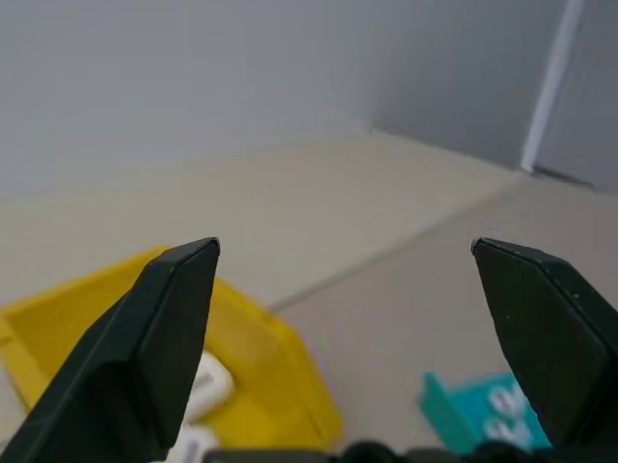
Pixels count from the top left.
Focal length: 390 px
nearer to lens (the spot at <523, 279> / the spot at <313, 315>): The spot at <523, 279>
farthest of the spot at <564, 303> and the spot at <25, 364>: The spot at <25, 364>
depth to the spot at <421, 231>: 19.4 in
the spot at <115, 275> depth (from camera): 10.1 in
